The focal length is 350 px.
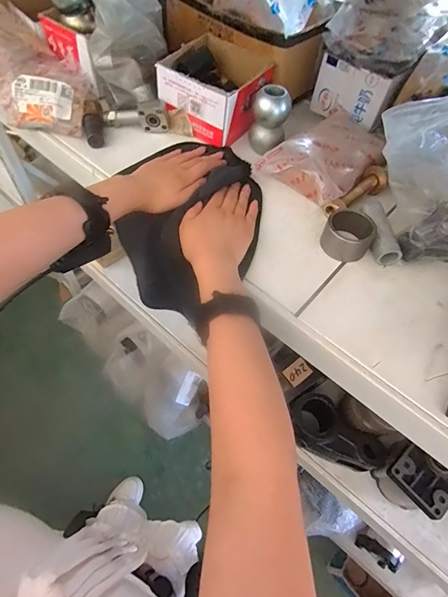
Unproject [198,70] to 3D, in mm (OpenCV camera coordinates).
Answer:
(-39, -341, 530)

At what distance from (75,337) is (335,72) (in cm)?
139.3

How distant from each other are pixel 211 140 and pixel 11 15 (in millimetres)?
414

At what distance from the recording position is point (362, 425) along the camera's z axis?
629 millimetres

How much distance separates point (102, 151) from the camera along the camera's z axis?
539 mm

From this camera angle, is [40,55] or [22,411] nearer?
[40,55]

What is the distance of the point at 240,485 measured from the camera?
0.219 meters

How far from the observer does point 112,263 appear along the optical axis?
0.861 metres

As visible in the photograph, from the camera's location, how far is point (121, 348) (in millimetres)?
1101

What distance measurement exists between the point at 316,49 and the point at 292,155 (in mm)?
217

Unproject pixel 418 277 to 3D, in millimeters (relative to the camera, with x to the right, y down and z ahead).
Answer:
(240, -26, 437)

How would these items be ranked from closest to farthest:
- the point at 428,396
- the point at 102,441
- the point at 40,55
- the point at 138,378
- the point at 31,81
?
the point at 428,396, the point at 31,81, the point at 40,55, the point at 138,378, the point at 102,441

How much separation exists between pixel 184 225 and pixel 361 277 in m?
0.225

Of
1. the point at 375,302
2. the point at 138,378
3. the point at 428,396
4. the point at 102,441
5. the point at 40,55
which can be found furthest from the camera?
the point at 102,441

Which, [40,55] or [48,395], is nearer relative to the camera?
[40,55]

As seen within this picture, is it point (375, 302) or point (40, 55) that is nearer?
point (375, 302)

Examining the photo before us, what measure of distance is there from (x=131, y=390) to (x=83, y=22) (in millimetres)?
834

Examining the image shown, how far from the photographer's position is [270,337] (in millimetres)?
674

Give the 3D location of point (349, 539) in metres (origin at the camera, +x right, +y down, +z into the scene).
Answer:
(0.319, 0.613, 0.901)

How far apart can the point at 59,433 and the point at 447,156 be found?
155.7 cm

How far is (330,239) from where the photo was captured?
1.438 ft

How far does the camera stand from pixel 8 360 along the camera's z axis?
1.501 m

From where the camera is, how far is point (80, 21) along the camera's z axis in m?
0.568
